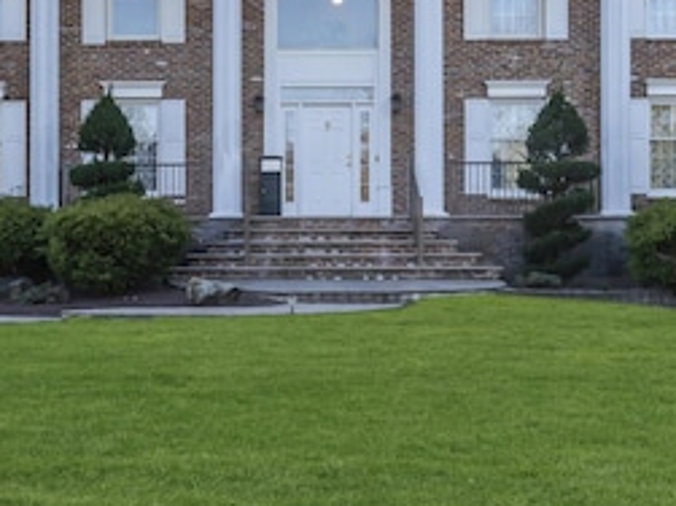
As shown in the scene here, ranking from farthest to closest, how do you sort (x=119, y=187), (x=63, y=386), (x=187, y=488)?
(x=119, y=187) > (x=63, y=386) > (x=187, y=488)

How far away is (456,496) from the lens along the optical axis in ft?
17.3

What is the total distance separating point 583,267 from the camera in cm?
1752

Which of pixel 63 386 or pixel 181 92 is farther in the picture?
pixel 181 92

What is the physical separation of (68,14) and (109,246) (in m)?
6.11

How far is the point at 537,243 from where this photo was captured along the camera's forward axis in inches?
683

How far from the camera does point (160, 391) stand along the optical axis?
7.51 m

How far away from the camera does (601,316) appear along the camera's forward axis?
11.9 m

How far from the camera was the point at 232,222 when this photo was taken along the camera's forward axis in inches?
690

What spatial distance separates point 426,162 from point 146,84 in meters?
5.25

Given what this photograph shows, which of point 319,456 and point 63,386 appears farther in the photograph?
point 63,386

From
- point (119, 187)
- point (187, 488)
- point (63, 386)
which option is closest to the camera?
point (187, 488)

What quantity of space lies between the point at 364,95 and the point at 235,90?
2864 mm

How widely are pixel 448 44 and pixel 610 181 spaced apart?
375 cm

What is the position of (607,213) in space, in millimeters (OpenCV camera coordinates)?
(4447, -695, 18627)

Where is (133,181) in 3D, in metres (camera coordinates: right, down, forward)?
(-3.43, -1.19, 17.47)

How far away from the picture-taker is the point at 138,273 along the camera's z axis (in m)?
15.3

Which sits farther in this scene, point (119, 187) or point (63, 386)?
point (119, 187)

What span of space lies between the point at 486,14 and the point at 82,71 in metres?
7.49

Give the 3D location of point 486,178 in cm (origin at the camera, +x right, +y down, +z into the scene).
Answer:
(261, -136, 1963)

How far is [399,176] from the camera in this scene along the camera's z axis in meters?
19.5

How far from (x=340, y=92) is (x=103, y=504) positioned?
15342 millimetres

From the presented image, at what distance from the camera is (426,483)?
548cm
